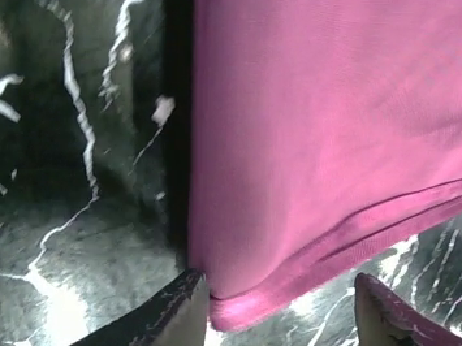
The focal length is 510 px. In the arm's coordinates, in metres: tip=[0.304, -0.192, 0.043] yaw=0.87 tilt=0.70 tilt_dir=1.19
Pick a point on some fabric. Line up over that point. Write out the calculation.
Fabric: at (397, 48)
Going straight down, the gripper lands at: (240, 242)
Gap right in the picture ≈ 0.067 m
Gap up in the picture ≈ 0.049 m
Picture right, in the arm's axes = (cos(yaw), sin(yaw)) = (cos(0.87), sin(0.87)) = (0.645, 0.764)
Picture up, in the arm's axes = (-sin(yaw), cos(yaw)) = (-0.764, 0.645)
Move = gap right × picture right + gap up × picture up = 0.067 × (0.645, 0.764) + 0.049 × (-0.764, 0.645) = (0.006, 0.083) m
New position = tip + move = (0.304, -0.192) + (0.006, 0.083) = (0.310, -0.109) m
Distance to move = √(0.006² + 0.083²) = 0.083 m
Lined up already (within 0.02 m)? 0.083 ≥ 0.02, so no
